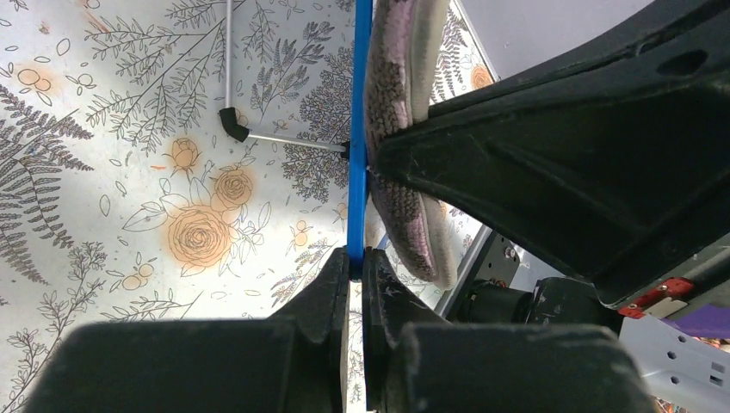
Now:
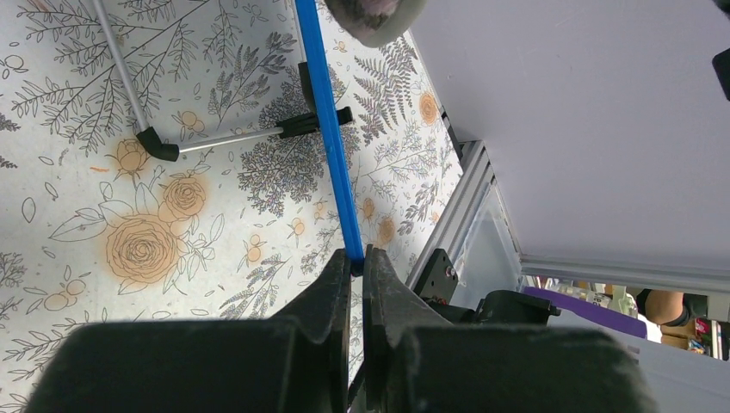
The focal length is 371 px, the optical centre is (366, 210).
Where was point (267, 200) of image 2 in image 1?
[311, 187]
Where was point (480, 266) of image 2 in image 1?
hidden
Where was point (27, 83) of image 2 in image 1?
[96, 96]
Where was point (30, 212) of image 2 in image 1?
[106, 207]
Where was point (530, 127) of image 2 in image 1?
hidden
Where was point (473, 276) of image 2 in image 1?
[538, 257]
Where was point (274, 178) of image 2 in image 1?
[317, 165]
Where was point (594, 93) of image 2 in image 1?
hidden
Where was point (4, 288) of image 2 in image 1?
[92, 271]
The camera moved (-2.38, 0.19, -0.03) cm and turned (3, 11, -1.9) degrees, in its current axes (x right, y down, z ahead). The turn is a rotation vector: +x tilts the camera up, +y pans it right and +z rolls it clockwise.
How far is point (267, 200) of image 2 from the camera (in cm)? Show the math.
Same point in image 1: (311, 187)
Lens distortion: small
Without the rotation = (311, 187) rotated by (-3, -11, 1.9) degrees = (236, 203)
Parallax in x = 236 - 267 = -31 px
Pixels from centre = 236 - 366 = -130 px
Depth = (focal length * move right - pixels from centre * move ahead) / parallax = (371 * (-2.38) - (-130) * (-0.03)) / (-31) = (-882.98 - 3.9) / (-31) = -886.88 / (-31) = 28.6 cm
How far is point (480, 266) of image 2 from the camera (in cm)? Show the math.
Same point in image 1: hidden, so can't triangulate
Depth by eye ≈ 59.0 cm
